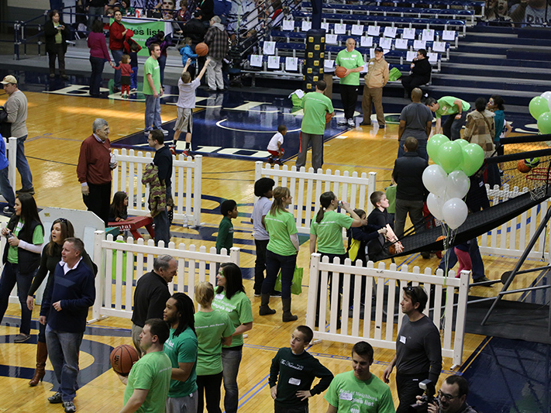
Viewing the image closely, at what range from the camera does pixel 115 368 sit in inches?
235

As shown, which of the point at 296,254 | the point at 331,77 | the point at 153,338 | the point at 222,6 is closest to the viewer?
the point at 153,338

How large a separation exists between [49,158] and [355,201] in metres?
6.86

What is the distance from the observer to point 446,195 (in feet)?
27.9

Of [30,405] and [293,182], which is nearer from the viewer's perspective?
[30,405]

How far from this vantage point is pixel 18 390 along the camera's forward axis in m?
7.55

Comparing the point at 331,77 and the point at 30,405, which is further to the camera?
the point at 331,77

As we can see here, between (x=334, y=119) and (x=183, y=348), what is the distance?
53.0 feet

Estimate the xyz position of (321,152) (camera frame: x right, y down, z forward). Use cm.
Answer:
(84, -98, 1535)

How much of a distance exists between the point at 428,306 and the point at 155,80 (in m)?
10.6

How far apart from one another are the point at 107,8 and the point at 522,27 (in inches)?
545

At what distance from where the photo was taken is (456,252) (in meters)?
10.1

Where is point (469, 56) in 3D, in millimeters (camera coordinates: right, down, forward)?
(5840, -4533, 25772)

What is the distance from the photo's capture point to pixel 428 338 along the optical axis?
650 centimetres

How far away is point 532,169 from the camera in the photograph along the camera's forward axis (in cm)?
1084

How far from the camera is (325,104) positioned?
1480 centimetres

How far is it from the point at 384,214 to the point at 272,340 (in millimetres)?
2035

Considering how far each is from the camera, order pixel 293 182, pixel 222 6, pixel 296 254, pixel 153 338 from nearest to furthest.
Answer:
pixel 153 338, pixel 296 254, pixel 293 182, pixel 222 6

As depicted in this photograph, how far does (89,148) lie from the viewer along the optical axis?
11.2 metres

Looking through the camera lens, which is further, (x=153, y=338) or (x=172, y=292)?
(x=172, y=292)

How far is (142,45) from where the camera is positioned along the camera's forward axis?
2827 centimetres

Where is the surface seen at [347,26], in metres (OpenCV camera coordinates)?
(2.28, -5.69, 27.00)

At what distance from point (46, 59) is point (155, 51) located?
12912mm
